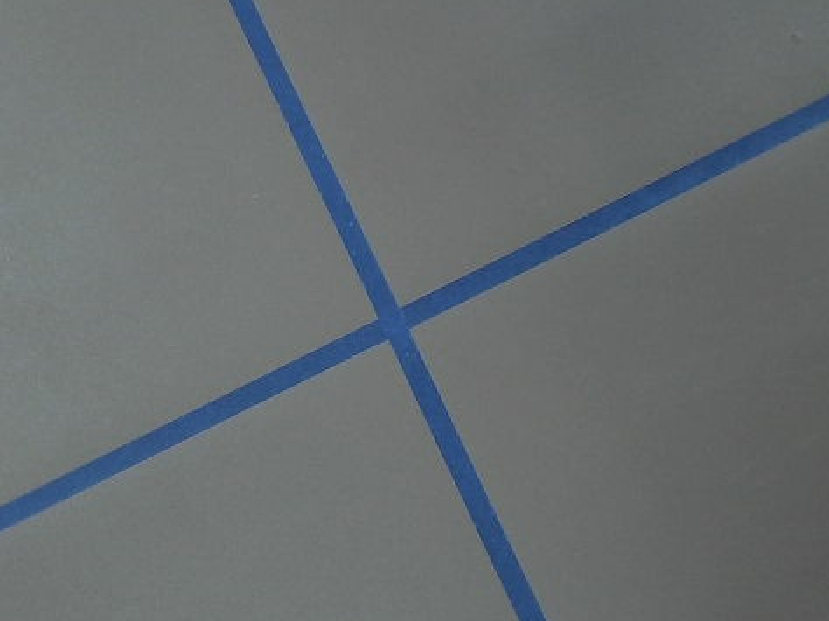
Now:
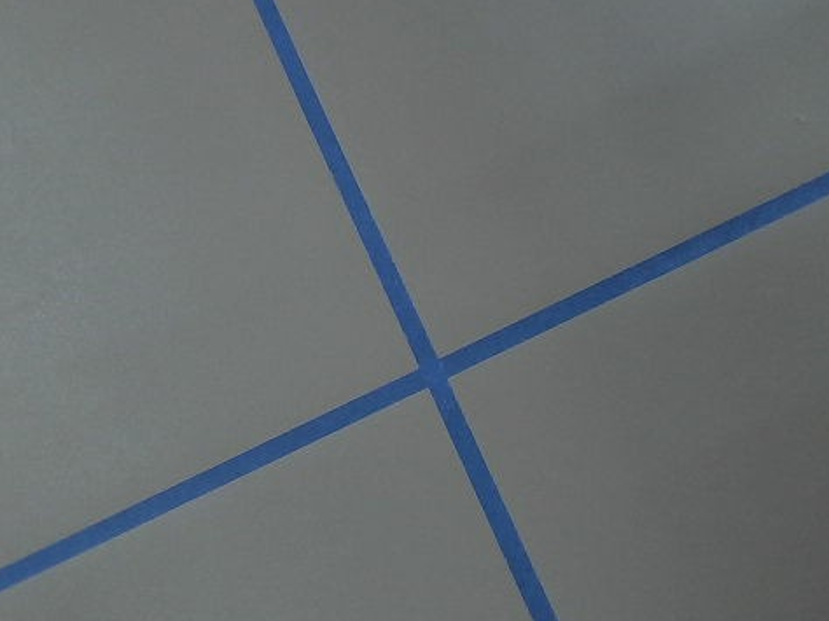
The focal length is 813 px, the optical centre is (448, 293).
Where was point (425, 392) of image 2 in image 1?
[385, 345]
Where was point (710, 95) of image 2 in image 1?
[698, 10]
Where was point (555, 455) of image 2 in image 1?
[527, 411]
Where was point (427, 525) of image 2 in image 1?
[389, 489]
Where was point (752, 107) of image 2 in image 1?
[745, 23]
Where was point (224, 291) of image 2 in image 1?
[162, 236]
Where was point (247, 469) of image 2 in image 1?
[192, 431]
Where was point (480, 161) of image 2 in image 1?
[442, 88]
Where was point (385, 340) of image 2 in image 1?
[341, 288]
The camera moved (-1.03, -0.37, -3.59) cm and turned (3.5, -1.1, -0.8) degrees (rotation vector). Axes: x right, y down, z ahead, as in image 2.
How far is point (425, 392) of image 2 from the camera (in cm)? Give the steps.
Same point in image 1: (385, 345)
Lens distortion: small
Corrected for the turn = (385, 345) rotated by (-3.5, 1.1, 0.8) degrees = (399, 394)
Shift in x = 399 − 425 = -26 px
Pixels from centre = 399 − 448 = -49 px
Depth = (focal length × move right − pixels from centre × move ahead) / shift = (813 × (-1.03) − (-49) × (-3.59)) / (-26) = (-837.39 − 175.91) / (-26) = -1013.3 / (-26) = 39.0 cm
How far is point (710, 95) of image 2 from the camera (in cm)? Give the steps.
Same point in image 1: (698, 10)
Lens distortion: small
Corrected for the turn = (698, 10) rotated by (-3.5, 1.1, 0.8) degrees = (714, 67)
Shift in y = 67 − 95 = -28 px
Pixels from centre = 67 − 293 = -226 px
Depth = (focal length × move down − pixels from centre × move ahead) / shift = (813 × (-0.37) − (-226) × (-3.59)) / (-28) = (-300.81 − 811.34) / (-28) = -1112.15 / (-28) = 39.7 cm
